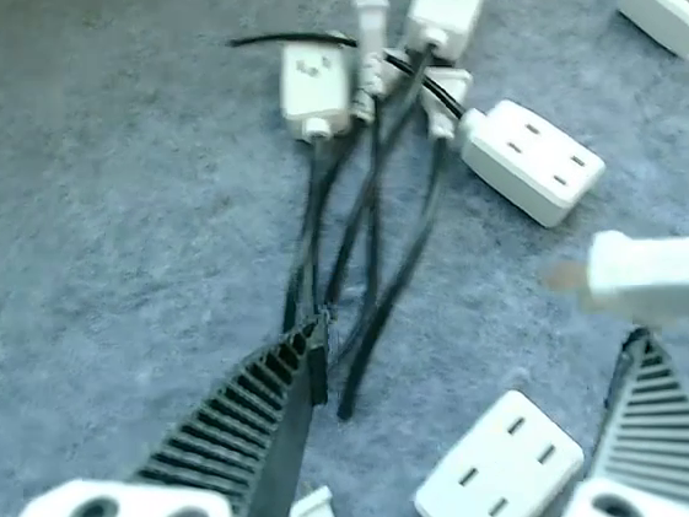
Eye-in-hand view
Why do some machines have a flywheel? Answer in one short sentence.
A flywheel stores rotational energy to keep the machine's speed steady.
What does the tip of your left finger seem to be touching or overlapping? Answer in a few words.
Black cables
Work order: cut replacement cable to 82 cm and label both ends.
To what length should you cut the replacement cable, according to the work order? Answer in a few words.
82 cm
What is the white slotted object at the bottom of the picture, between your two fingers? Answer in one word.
Outlet
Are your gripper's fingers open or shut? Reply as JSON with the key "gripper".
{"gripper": "open"}
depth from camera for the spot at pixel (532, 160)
It's roughly 0.205 metres from the lens.
